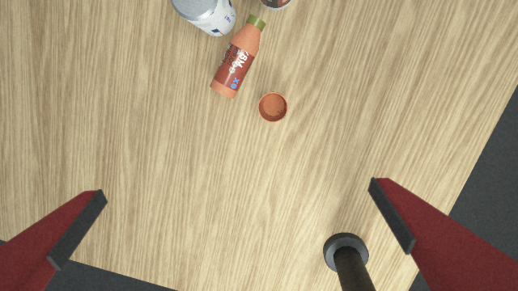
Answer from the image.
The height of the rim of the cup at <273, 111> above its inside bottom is 3.8 centimeters.
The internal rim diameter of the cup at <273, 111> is 4.8 centimeters.
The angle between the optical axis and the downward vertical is 16 deg.
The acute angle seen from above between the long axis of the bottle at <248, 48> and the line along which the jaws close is 59 deg.
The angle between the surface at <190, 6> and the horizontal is 0 deg.
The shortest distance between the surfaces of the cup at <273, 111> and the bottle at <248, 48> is 4.3 centimeters.
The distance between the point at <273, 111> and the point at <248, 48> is 12.0 centimeters.
